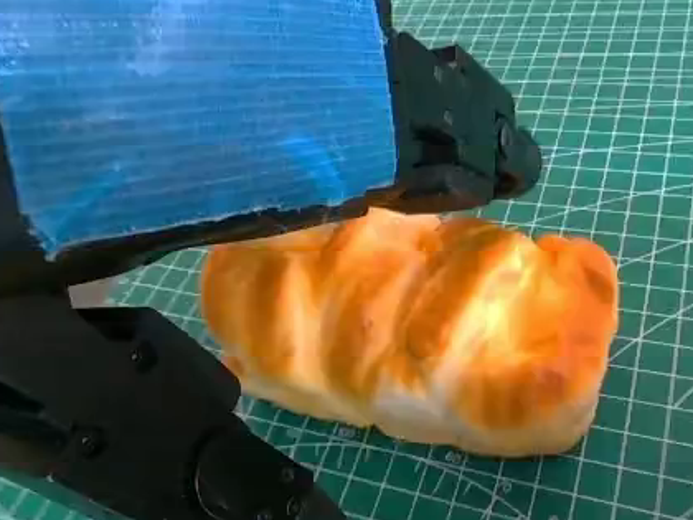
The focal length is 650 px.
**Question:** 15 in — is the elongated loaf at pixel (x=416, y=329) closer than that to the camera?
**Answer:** Yes

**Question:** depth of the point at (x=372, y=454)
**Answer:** About 6.9 in

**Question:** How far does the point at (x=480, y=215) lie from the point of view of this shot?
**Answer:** About 8.7 in

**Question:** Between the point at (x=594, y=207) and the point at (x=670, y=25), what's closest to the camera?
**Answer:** The point at (x=594, y=207)

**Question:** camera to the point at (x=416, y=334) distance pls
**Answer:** About 6.1 in

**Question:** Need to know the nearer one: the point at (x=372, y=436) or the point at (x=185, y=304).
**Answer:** The point at (x=372, y=436)

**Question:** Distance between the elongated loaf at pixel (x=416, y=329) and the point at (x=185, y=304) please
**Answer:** About 4.3 in

